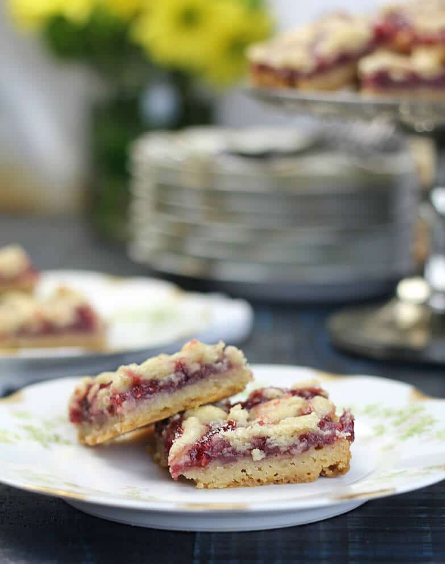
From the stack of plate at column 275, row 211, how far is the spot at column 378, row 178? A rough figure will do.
around 8 centimetres
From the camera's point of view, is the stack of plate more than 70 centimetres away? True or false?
true
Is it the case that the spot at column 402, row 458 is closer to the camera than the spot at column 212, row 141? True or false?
true
